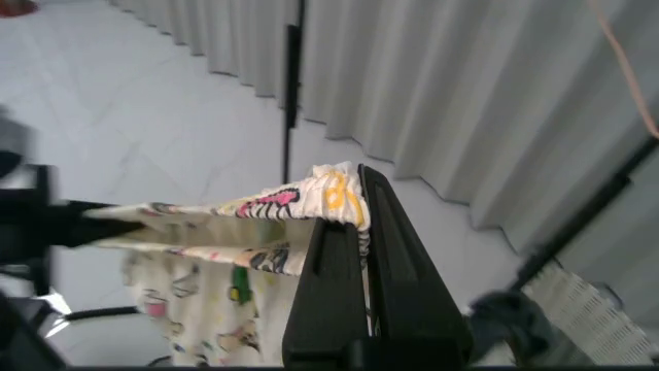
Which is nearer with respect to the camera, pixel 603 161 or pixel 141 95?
pixel 603 161

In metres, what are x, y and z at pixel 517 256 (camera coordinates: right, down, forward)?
(0.770, 0.283, 1.310)

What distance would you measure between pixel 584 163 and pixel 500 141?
0.273 metres

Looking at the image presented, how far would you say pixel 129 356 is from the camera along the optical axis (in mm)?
888

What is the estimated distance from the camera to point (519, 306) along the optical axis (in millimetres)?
571

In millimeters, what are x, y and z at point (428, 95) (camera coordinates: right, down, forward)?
(405, -355, 1293)

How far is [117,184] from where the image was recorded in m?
1.318

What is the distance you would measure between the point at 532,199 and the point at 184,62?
82.41 inches

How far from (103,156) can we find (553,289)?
1687 mm

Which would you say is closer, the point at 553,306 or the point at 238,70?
the point at 553,306

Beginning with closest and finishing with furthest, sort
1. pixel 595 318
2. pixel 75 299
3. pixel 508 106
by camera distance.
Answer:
1. pixel 595 318
2. pixel 75 299
3. pixel 508 106

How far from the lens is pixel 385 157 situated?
162.9cm

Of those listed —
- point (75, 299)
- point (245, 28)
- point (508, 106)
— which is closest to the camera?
point (75, 299)

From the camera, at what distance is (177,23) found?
86.11 inches

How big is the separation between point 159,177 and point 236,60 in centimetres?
94.8

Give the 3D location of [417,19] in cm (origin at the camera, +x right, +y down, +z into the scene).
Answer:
(33.6, -60.9, 119.7)

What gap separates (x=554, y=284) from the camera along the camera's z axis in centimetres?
75.7

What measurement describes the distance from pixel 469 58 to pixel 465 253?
0.735m

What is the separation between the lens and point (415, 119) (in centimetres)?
136.8

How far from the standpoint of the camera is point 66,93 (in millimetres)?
1719

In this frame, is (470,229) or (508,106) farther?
(470,229)

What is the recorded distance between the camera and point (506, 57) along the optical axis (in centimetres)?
105.1

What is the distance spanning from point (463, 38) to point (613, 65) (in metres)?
0.434
